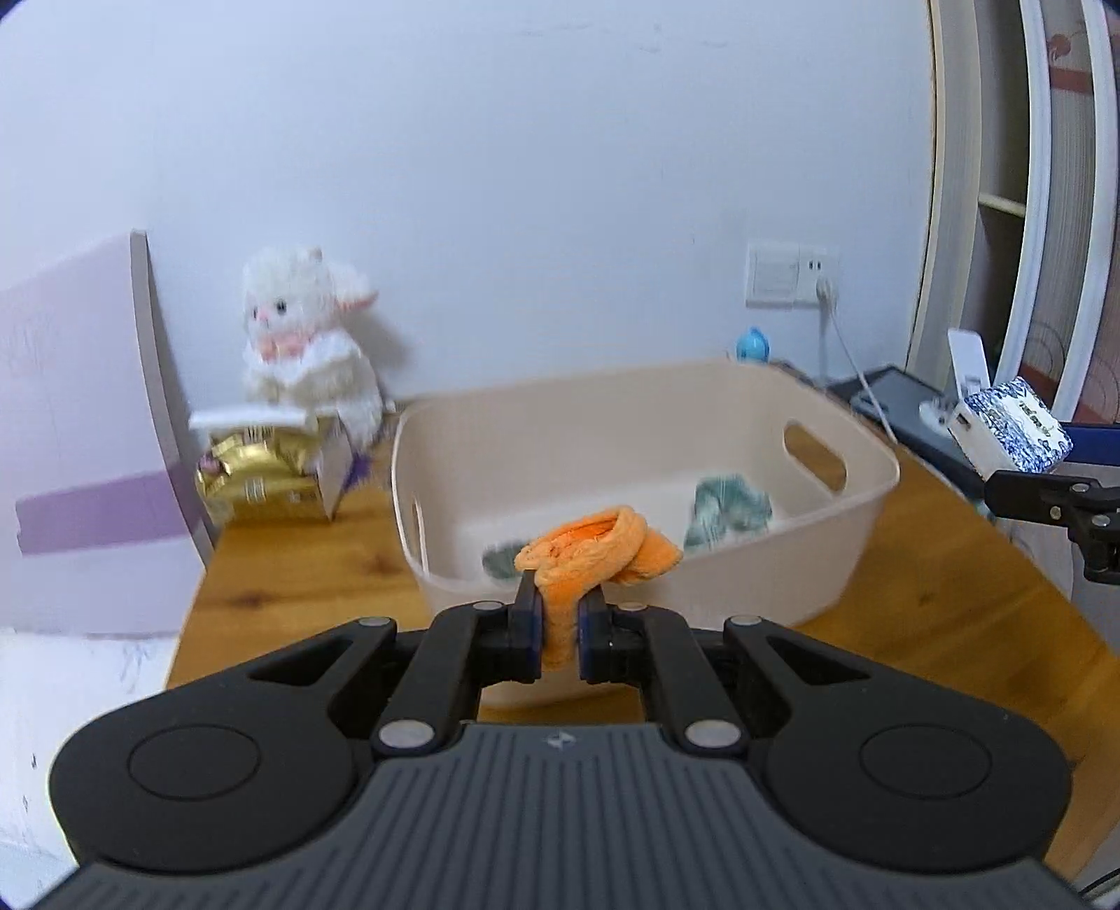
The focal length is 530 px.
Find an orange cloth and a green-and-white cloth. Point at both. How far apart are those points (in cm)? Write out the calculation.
Orange cloth: at (594, 550), depth: about 14.1 cm
Green-and-white cloth: at (727, 517), depth: about 37.6 cm
Offset in the image plane: about 11.7 cm
Depth offset = 37.6 - 14.1 = 23.5 cm
Total distance = sqrt(offset in the image plane^2 + depth offset^2) = sqrt(11.7^2 + 23.5^2) = 26.3 cm
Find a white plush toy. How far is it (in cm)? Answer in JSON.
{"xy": [307, 337], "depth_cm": 46.0}
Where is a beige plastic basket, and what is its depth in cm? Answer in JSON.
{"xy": [825, 552], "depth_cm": 25.5}
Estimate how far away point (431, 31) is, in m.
0.41
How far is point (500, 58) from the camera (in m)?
0.45
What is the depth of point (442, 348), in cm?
61.2
